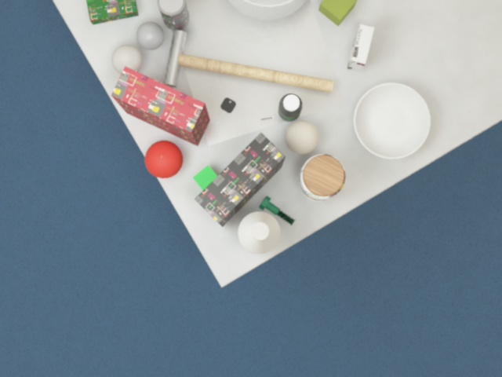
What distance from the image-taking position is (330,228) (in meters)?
2.592

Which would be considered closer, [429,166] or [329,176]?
[329,176]

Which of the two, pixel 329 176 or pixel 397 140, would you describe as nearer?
pixel 329 176

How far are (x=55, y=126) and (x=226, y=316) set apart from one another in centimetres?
70.0

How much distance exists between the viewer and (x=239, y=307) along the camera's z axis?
257.7 cm

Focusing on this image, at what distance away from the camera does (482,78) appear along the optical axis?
6.267 ft

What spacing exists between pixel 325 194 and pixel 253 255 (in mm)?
221

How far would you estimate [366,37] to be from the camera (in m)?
1.826

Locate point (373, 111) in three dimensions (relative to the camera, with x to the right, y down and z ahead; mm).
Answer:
(245, -154, 1901)

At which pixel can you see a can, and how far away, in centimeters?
[174, 13], 178.5 centimeters

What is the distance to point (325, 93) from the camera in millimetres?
1908

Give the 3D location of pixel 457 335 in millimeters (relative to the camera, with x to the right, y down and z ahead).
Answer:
(559, 398, 2572)

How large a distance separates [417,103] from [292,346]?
36.87 inches

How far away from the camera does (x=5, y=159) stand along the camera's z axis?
260.4 centimetres

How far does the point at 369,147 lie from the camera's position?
186.9 cm

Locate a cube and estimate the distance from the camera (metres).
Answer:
[205, 177], 1.857 metres

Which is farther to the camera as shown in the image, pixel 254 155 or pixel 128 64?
pixel 128 64

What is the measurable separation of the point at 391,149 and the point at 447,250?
30.98 inches

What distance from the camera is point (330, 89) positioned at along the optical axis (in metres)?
1.886
